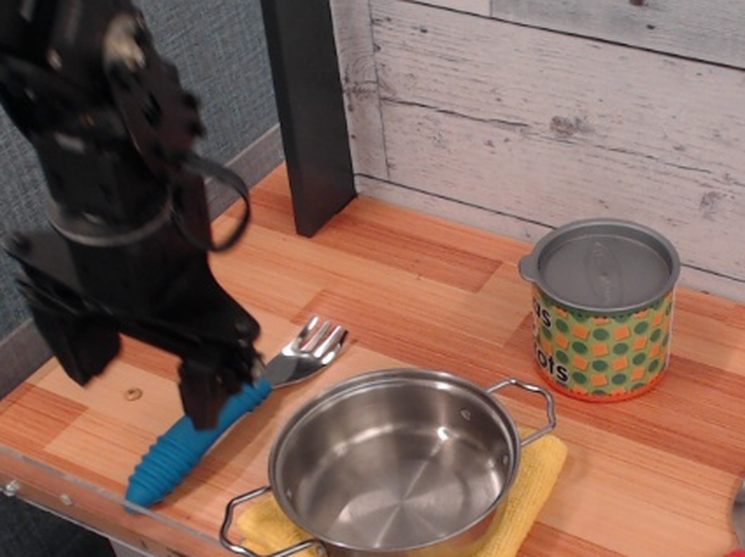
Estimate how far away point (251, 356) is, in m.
0.397
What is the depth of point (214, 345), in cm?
39.4
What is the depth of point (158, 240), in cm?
36.8
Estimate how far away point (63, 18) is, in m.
0.267
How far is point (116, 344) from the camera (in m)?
0.452
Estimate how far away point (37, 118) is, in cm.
32.4
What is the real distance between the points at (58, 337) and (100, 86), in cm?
14.9
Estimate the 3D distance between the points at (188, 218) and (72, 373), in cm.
9.8
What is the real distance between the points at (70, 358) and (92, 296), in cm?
4.8
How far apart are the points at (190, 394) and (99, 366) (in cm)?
6.3
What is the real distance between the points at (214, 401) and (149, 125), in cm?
11.8
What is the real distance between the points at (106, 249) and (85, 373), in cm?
10.6
